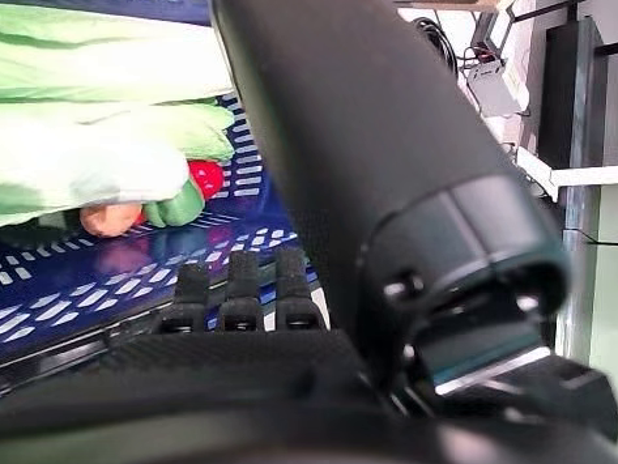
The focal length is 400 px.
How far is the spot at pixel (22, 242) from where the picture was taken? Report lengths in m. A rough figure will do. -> The spot at pixel (22, 242) sits about 0.40 m away.
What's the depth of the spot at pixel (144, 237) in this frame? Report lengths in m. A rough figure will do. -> Roughly 0.43 m.
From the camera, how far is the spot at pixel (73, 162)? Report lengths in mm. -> About 325 mm.
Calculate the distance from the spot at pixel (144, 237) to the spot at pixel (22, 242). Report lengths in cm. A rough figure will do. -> Roughly 12 cm in a straight line.
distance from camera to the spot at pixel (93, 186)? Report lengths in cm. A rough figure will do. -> Approximately 34 cm.
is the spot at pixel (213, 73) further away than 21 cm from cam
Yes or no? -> Yes.
